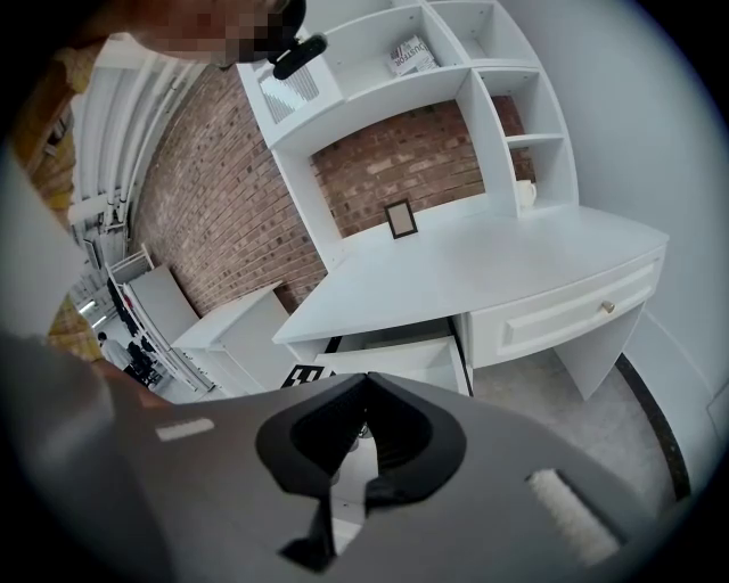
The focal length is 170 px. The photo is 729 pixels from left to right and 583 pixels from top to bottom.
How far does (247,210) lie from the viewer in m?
0.888

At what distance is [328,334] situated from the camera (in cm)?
30.4

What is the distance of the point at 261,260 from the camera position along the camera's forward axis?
3.448ft

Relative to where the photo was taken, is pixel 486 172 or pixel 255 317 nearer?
pixel 486 172

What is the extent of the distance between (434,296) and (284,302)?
46.12 inches

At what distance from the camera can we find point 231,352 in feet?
2.184

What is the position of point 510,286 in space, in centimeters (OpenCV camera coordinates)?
(21.5, -0.3, 21.3)

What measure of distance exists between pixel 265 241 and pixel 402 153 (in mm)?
917

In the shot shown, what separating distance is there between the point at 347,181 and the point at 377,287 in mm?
631

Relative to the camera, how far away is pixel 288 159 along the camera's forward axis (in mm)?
525

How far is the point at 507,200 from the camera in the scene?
0.446 meters

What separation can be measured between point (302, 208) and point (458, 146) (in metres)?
0.714

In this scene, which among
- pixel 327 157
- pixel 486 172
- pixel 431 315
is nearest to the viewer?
pixel 431 315

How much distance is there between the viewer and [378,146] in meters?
0.637

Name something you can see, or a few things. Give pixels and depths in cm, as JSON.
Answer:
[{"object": "drawer", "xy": [400, 356], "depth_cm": 35.4}, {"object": "white table", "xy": [490, 267], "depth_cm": 27.5}]

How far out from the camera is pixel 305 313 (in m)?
0.403

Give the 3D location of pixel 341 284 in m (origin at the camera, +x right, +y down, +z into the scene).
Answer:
(-0.073, -0.012, 0.490)
